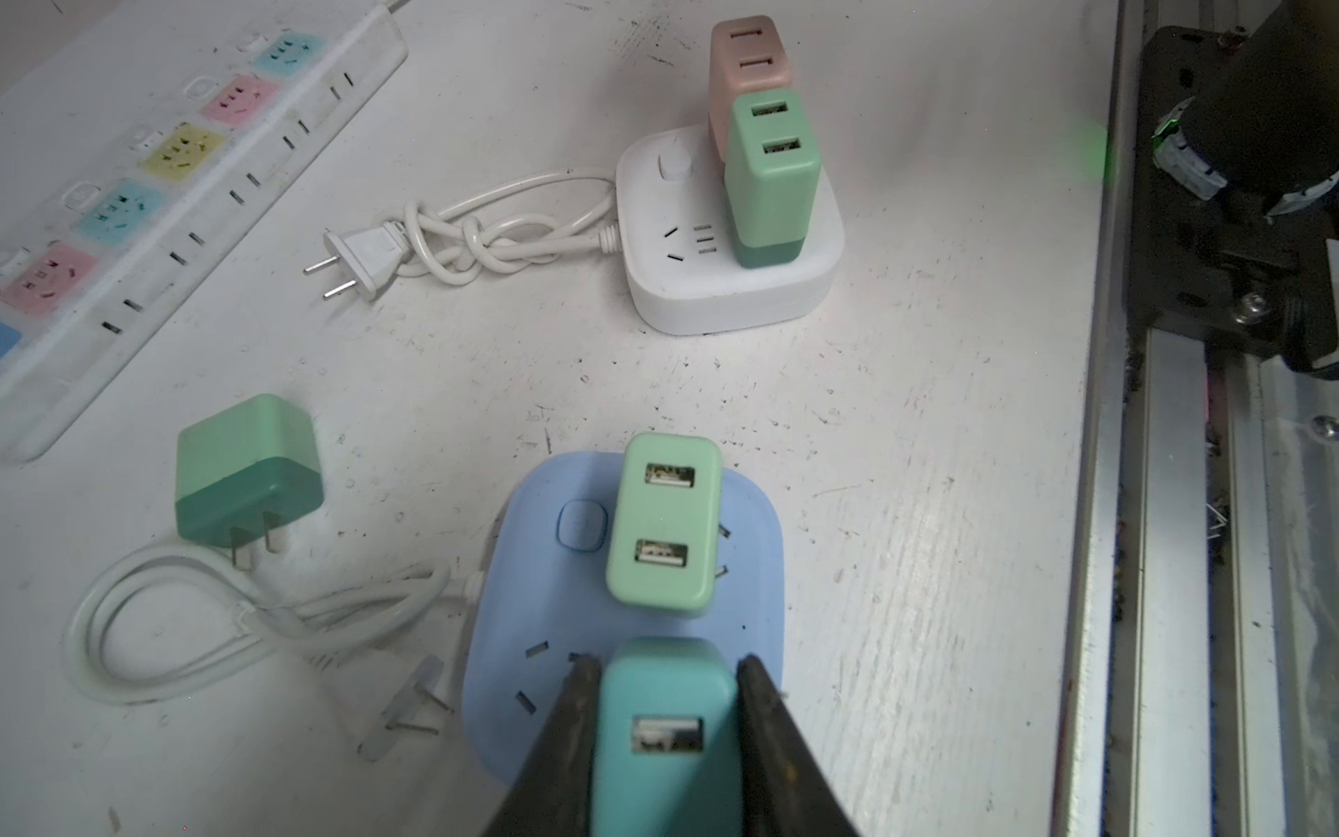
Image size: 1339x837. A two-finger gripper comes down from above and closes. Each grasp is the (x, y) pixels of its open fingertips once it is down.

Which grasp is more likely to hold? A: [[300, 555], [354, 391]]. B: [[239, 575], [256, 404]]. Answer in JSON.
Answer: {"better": "B", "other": "slips"}

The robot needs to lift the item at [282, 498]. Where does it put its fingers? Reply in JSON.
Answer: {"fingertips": [[249, 562], [289, 398]]}

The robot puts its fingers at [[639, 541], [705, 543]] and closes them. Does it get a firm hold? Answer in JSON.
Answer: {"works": false, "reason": "too_narrow"}

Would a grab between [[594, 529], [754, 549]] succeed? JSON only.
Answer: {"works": true}

